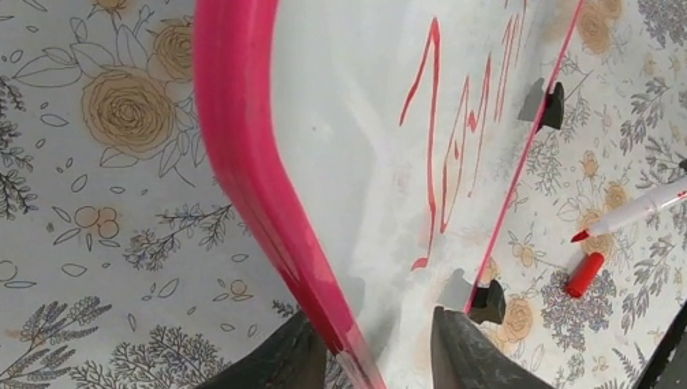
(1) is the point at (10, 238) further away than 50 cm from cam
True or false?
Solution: false
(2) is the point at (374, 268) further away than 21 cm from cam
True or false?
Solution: false
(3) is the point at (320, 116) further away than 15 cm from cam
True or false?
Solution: false
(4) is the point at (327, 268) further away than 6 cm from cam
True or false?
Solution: true
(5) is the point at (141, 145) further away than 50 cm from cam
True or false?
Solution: false
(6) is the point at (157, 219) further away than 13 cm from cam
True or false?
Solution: true
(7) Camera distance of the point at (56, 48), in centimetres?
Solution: From where the picture was taken, the point at (56, 48) is about 26.3 cm away.
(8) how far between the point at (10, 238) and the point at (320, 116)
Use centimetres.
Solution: The 3D distance between the point at (10, 238) and the point at (320, 116) comes to 20.4 cm.
